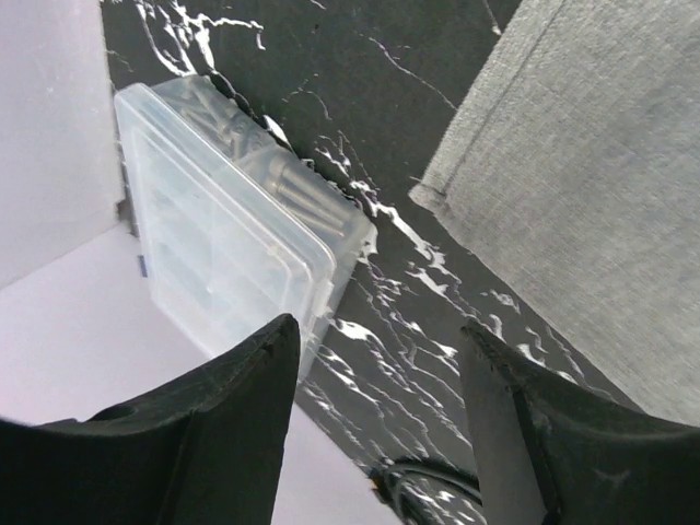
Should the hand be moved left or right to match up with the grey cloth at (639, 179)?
Right

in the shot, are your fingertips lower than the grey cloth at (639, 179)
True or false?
True

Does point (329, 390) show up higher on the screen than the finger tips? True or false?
False

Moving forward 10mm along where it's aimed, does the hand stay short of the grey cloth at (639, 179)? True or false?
True

